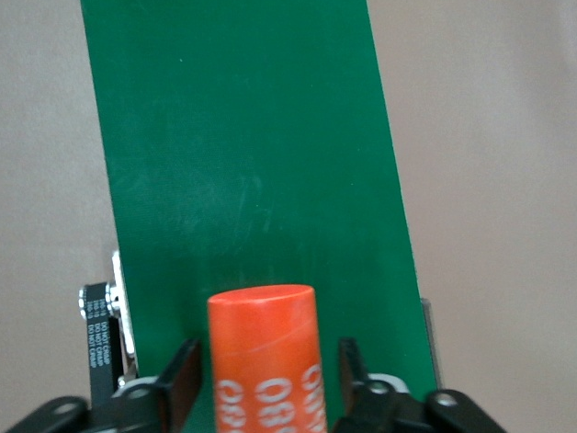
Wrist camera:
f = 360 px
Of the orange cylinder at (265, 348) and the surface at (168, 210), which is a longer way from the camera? Probably the surface at (168, 210).
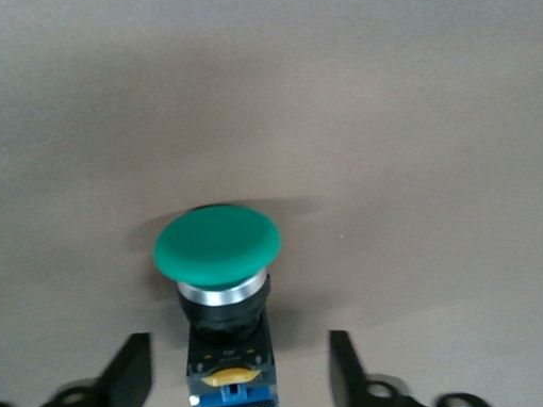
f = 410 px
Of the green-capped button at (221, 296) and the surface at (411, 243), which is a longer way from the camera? Probably the surface at (411, 243).
